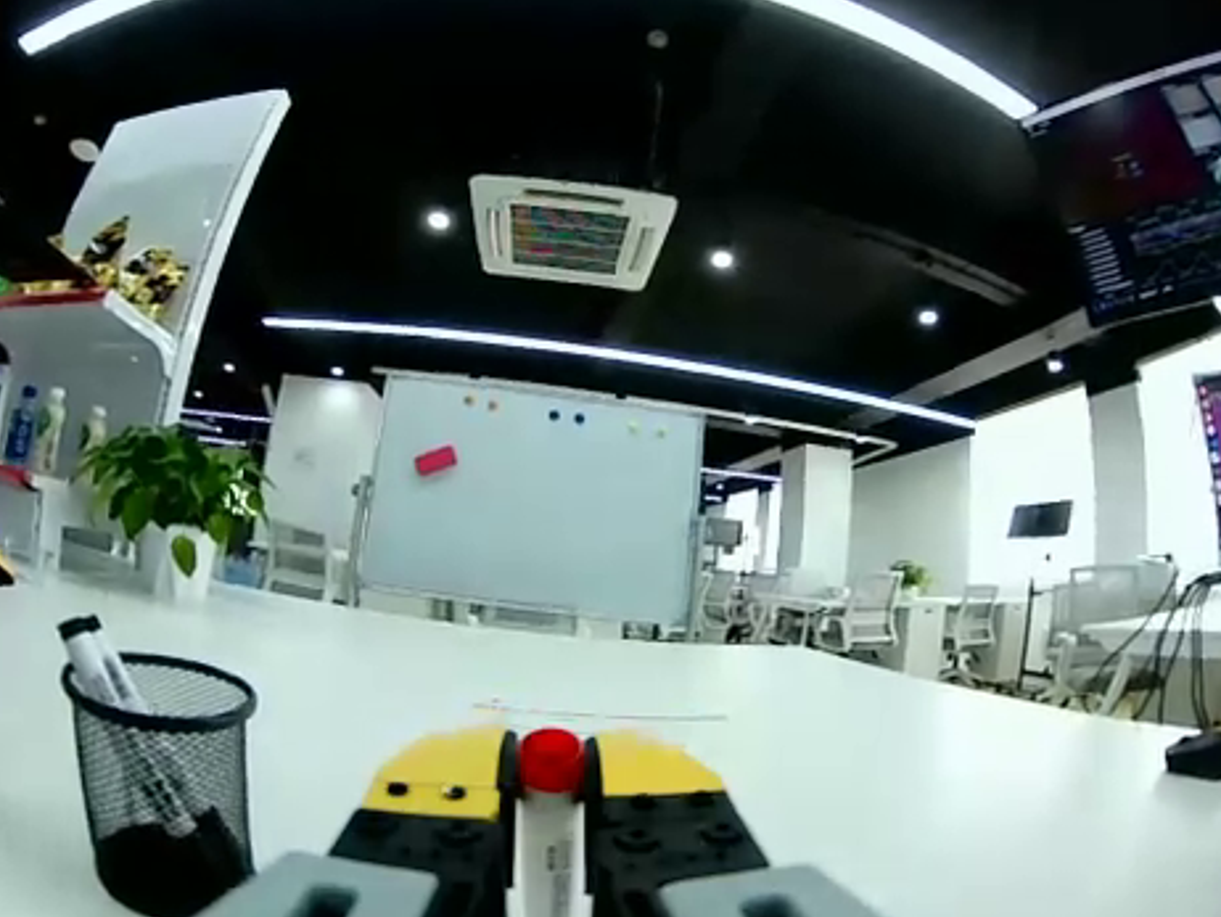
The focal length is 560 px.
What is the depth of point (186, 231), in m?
1.094
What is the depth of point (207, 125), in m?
1.143
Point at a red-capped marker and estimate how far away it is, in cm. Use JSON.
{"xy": [551, 754], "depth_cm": 9.7}
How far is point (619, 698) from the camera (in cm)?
63.3
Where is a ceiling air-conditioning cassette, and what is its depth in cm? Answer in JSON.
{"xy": [545, 228], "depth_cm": 258.3}
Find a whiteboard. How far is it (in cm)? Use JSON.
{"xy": [564, 511], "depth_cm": 145.2}
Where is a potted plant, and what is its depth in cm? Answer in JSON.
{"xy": [181, 498], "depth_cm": 75.9}
